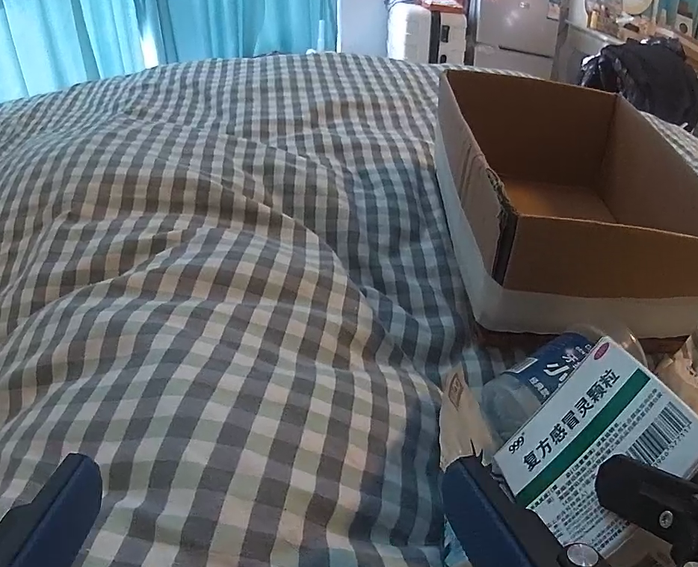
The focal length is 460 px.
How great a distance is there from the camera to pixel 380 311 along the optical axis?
0.995ft

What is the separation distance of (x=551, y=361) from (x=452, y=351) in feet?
0.274

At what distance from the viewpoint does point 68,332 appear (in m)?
0.192

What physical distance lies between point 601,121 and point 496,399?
12.13 inches

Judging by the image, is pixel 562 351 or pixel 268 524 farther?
pixel 562 351

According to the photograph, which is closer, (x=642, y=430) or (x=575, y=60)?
(x=642, y=430)

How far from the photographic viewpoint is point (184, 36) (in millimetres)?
1889

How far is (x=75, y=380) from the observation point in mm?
173

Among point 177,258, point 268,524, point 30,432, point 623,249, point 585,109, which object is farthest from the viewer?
point 585,109

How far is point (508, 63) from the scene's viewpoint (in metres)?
1.717

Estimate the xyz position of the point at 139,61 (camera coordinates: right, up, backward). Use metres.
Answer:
(-0.892, 1.037, -1.756)

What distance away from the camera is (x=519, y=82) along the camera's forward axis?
355 millimetres

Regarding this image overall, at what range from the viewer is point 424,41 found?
161.3 centimetres

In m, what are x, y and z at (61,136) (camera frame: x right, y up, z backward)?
(-0.270, 0.153, -0.369)

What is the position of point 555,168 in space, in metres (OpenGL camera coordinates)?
(0.203, 0.114, -0.407)

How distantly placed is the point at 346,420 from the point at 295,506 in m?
0.050

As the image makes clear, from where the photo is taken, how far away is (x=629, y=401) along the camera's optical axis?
0.461 feet

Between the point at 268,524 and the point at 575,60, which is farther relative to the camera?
the point at 575,60

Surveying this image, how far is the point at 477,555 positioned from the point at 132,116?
524mm

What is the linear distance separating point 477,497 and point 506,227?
16.1 centimetres

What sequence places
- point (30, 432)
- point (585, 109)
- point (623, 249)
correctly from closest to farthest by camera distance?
point (30, 432), point (623, 249), point (585, 109)

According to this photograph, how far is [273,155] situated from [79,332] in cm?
24.6

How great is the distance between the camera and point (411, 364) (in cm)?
26.5
